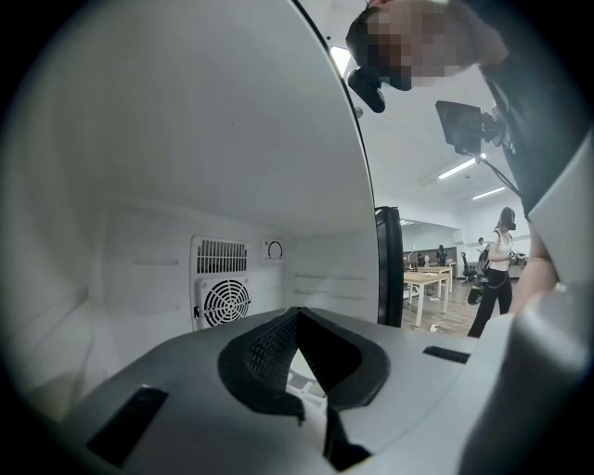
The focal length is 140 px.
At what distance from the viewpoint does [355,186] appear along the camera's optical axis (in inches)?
5.18

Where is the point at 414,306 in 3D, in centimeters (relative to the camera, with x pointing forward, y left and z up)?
(227.5, -247.6, -141.0)

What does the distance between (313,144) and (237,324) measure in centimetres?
12.2

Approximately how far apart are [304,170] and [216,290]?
0.650ft

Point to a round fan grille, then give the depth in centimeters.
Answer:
(225, 302), 19.1 centimeters

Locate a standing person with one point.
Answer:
[497, 279]

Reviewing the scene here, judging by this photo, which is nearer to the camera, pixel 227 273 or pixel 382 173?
pixel 227 273

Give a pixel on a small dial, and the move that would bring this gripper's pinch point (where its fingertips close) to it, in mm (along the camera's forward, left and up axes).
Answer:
[275,249], offset (203, 56, 32)

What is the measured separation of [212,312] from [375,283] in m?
0.288

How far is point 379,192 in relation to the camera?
320.4cm

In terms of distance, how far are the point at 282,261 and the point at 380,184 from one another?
12.899 ft

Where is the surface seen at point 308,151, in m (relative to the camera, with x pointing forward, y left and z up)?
(0.083, -0.008, 0.058)

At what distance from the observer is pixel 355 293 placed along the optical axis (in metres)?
0.264

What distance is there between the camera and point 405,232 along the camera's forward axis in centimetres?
391.7

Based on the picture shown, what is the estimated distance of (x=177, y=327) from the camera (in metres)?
0.130

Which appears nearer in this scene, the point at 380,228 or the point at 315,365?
the point at 315,365

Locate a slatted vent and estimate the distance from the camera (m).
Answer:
[223, 254], 0.207 m

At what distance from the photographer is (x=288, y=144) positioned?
0.249ft

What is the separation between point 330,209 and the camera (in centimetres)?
18.7

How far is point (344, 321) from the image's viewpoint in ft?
0.266

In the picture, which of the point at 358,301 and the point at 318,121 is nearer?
the point at 318,121
